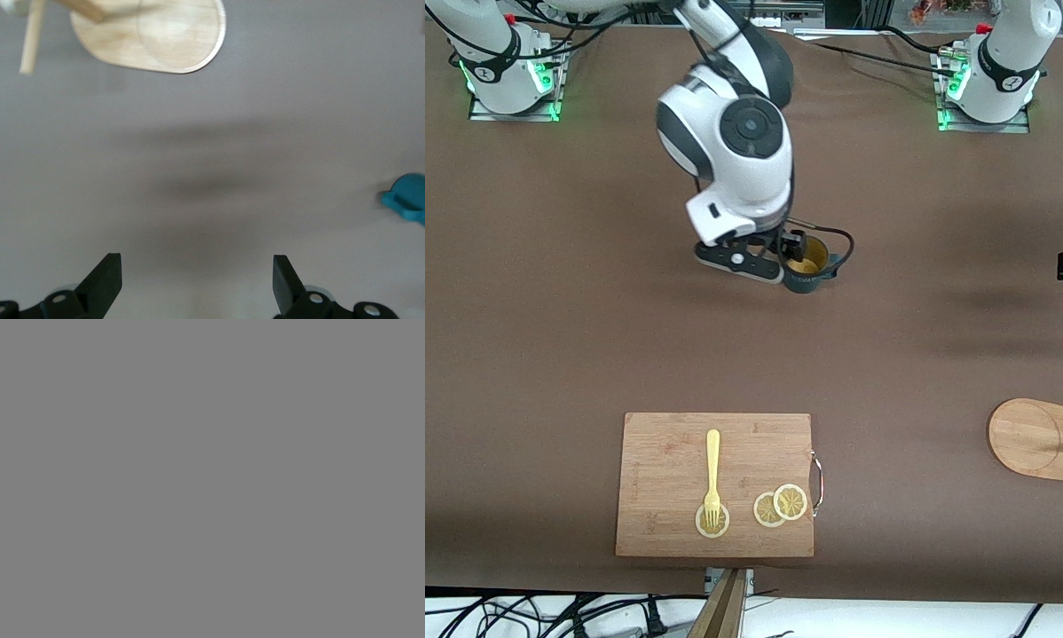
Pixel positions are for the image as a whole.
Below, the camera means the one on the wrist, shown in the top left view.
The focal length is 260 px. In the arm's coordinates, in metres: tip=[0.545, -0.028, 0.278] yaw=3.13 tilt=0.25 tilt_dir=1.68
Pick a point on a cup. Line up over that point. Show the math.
Cup: pixel (406, 205)
Spot straight below the gripper: (202, 143)
Offset right in the image ≈ 0.331 m
Offset up in the image ≈ -0.097 m
Image right, in the arm's axes = (cos(yaw), sin(yaw)) = (cos(3.13), sin(3.13)) = (-1.000, 0.012)
Image up, in the arm's axes = (-sin(yaw), cos(yaw)) = (-0.012, -1.000)
Move = offset right × image right + offset up × image up = 0.331 × (-1.000, 0.012) + (-0.097) × (-0.012, -1.000) = (-0.330, 0.101) m
New position = tip + move = (0.545, -0.028) + (-0.330, 0.101) = (0.215, 0.073) m
Length of the move = √((-0.330)² + 0.101²) = 0.345 m
Already lined up (within 0.02 m)? 0.345 ≥ 0.02, so no
